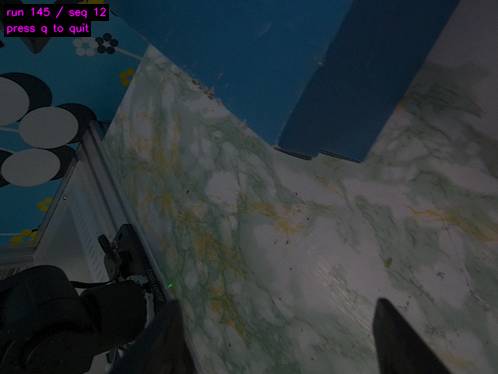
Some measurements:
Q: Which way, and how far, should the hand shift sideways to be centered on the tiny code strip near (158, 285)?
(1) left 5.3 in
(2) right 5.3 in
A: 1
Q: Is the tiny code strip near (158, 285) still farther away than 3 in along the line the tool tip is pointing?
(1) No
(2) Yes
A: 2
